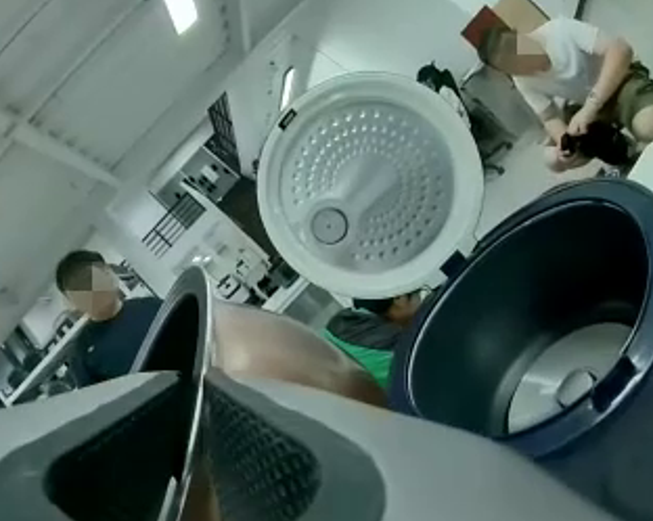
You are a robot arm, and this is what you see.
Which object, pixel <59, 9> or pixel <453, 111>, has more distance to the camera? pixel <59, 9>
Okay, pixel <187, 95> versus pixel <356, 103>: which one's closer to the camera? pixel <356, 103>
What's the camera's distance to pixel <70, 153>? Don't use digits. seventy inches
quick q: pixel <398, 151> under 9 inches from the cam? (Y/N) N
